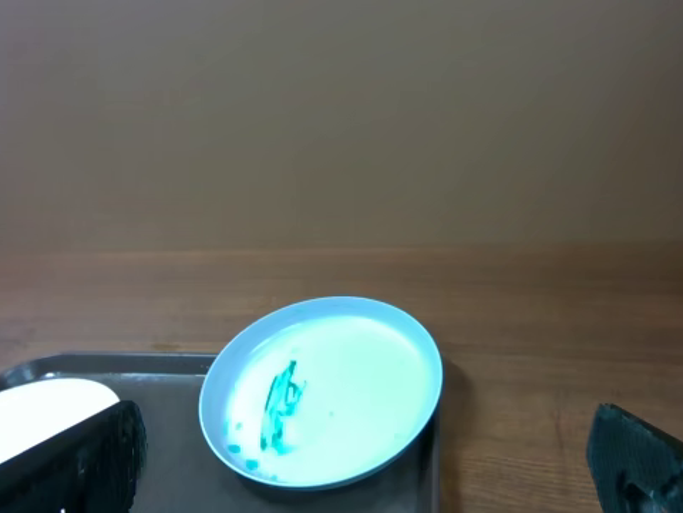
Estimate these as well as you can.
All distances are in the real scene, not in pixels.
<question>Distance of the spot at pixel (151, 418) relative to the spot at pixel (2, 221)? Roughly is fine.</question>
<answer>around 23 inches</answer>
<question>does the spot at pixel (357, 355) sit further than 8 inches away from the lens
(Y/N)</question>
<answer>Y</answer>
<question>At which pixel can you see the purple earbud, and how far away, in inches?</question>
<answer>no purple earbud visible</answer>
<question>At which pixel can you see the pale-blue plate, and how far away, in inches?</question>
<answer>(322, 392), 14 inches</answer>
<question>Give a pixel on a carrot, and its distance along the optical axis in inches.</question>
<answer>not in view</answer>
